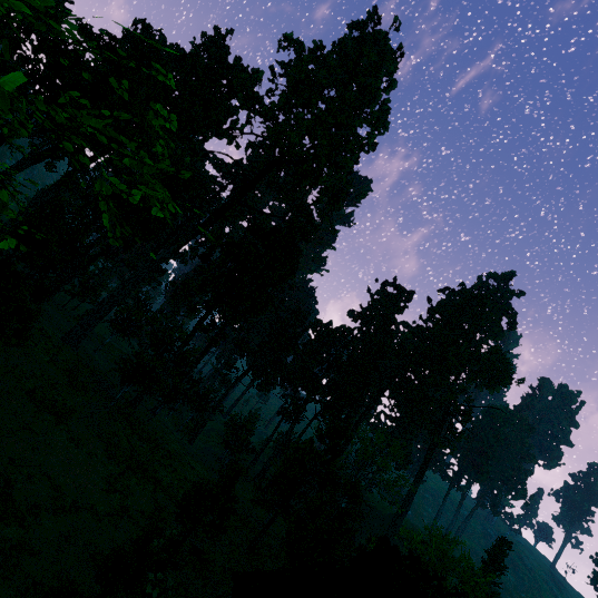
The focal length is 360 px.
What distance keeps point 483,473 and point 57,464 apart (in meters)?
80.8

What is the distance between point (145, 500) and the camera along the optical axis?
22082 mm

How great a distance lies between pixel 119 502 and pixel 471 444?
260 ft

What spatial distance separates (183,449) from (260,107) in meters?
37.6

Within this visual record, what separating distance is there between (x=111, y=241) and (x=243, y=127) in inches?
1263

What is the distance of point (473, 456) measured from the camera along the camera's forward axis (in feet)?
267

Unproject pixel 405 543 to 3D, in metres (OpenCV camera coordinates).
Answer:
(6.27, 14.46, 21.58)

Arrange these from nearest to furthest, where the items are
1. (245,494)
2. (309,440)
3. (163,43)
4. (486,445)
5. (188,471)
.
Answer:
(309,440), (188,471), (245,494), (163,43), (486,445)

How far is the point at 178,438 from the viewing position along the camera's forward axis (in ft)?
135

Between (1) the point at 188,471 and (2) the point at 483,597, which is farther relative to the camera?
(1) the point at 188,471

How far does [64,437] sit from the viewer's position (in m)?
21.2

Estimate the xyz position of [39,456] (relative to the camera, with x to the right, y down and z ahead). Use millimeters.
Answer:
(-13256, 7996, 17726)

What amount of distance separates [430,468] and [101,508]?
261 ft

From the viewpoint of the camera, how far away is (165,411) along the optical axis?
5289cm

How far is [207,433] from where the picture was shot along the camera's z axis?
5785 cm

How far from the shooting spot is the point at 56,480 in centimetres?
1714

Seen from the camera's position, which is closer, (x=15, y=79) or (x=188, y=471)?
(x=15, y=79)

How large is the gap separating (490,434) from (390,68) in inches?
2918

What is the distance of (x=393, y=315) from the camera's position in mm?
60043

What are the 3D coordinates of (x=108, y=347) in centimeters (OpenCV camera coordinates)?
(-2781, 710, 5084)

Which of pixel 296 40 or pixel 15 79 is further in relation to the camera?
pixel 296 40

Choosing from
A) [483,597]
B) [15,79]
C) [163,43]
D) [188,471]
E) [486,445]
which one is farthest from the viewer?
[486,445]

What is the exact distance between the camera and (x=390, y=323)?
188ft
